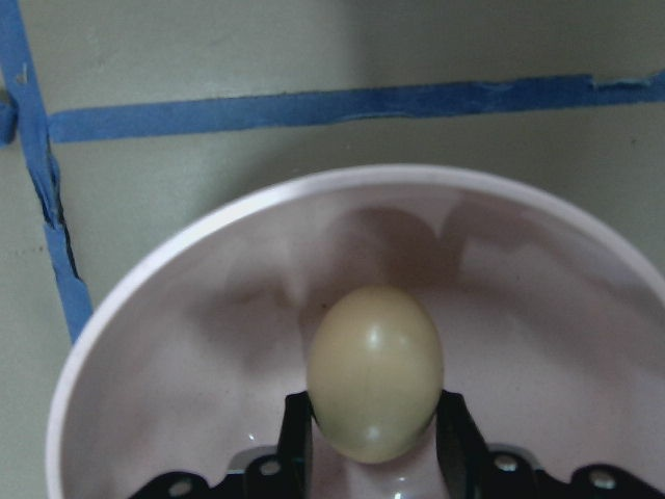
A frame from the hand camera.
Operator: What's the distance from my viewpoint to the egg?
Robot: 12.9 cm
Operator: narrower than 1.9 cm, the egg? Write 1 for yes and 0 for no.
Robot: 0
